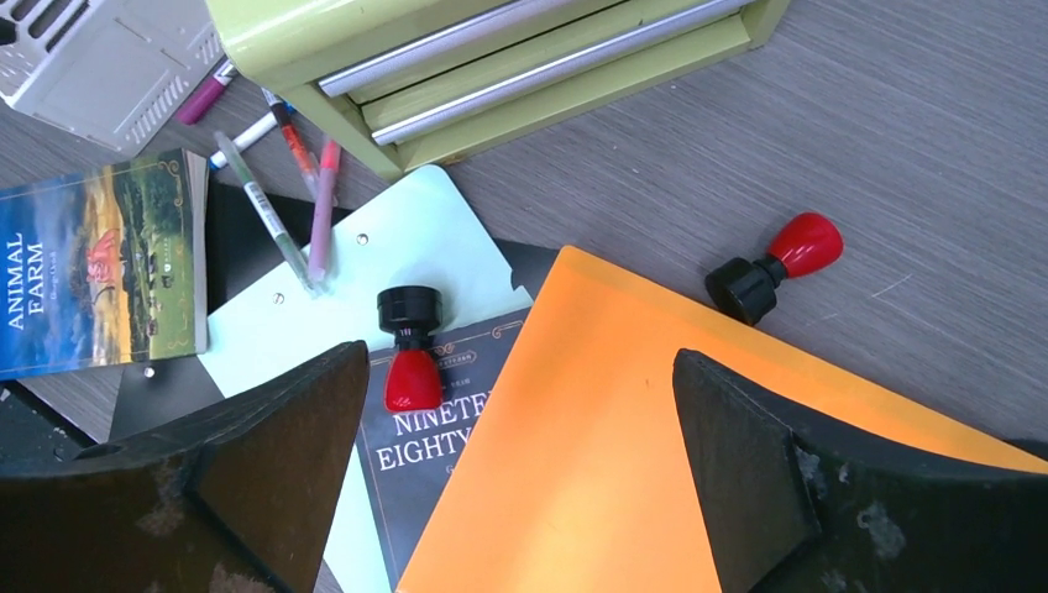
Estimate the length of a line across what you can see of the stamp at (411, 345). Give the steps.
Actual size: about 7.5 cm
Edges: (408, 285), (416, 410)
Size in pixels = sqrt((416 - 408)^2 + (410 - 285)^2) = 125 px
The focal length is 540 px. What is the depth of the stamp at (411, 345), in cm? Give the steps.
Depth = focal length * actual size / size in pixels = 540 * 7.5 / 125 = 32.4 cm
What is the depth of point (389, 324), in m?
0.329
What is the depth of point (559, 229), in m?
0.366
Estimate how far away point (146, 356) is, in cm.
36.7
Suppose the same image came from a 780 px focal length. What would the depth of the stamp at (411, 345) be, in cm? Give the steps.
Depth = focal length * actual size / size in pixels = 780 * 7.5 / 125 = 46.8 cm
